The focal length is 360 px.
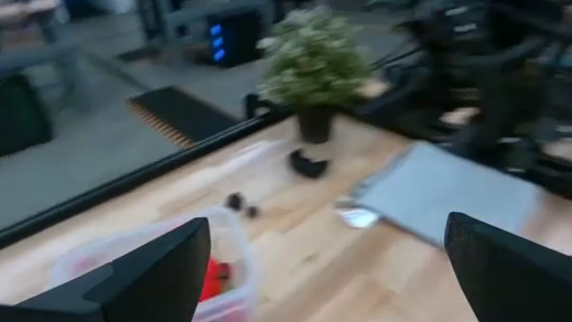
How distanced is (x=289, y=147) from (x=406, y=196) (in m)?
0.234

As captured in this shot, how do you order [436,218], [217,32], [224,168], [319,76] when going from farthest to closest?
[217,32], [224,168], [319,76], [436,218]

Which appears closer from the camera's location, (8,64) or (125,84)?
(8,64)

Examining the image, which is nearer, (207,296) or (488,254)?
(488,254)

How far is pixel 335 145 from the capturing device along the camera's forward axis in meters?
0.642

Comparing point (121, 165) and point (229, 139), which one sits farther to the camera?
point (121, 165)

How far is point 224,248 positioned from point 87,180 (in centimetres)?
202.3

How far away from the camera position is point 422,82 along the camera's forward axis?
404 millimetres

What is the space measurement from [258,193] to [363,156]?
0.194m

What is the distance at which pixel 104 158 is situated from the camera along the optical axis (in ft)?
7.575

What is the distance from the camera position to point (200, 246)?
97 mm

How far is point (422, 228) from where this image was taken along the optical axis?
0.439 m

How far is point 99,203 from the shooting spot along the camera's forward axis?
536 millimetres

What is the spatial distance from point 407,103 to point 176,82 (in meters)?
3.249

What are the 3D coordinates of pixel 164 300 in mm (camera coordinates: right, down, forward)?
(-27, 31, 78)

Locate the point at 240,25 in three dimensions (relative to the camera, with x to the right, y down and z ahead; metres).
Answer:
(-0.434, -1.301, 3.474)

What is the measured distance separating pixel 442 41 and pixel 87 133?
2.754 meters

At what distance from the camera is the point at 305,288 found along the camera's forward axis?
390mm

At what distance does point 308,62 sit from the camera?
529 mm

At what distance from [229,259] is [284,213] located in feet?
0.391

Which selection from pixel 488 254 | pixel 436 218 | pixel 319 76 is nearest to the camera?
pixel 488 254

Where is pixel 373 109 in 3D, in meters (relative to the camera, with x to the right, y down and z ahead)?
(0.100, -0.059, 0.409)

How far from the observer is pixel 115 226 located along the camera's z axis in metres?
0.493
